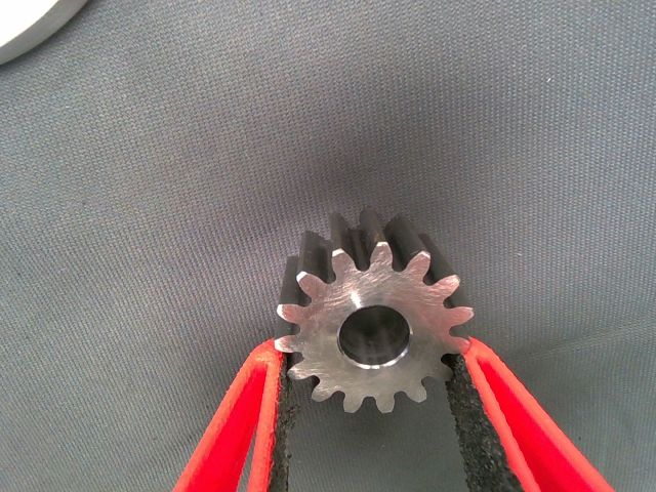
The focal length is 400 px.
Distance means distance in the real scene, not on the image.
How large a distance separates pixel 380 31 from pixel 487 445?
85 mm

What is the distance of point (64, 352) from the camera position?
0.360ft

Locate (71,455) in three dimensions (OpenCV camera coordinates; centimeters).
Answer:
(-8.2, 6.4, 12.3)

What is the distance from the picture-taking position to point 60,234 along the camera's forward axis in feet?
0.318

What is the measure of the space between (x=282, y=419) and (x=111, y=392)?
7.0 cm

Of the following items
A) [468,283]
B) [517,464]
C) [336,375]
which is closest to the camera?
[517,464]

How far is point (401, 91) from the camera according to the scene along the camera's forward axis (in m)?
0.089

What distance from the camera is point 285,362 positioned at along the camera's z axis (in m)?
0.085

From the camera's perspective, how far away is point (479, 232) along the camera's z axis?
101 mm

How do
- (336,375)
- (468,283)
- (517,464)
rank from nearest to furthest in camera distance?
(517,464), (336,375), (468,283)

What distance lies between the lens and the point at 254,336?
0.360 feet

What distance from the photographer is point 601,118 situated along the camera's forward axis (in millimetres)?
92

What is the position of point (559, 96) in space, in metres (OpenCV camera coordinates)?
(0.053, -0.036, 0.090)

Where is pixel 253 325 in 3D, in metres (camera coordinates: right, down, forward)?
(-0.021, 0.020, 0.108)

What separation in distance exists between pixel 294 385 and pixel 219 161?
64 mm

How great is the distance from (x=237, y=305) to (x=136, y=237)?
1.20 inches

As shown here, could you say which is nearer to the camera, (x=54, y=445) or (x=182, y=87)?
(x=182, y=87)

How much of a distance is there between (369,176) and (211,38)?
0.150 ft

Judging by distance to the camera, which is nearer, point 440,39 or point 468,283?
point 440,39

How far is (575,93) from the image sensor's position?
3.55 inches

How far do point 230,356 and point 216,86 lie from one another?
0.232 ft

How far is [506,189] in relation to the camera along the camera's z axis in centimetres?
9.7

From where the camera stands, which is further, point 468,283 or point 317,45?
point 468,283
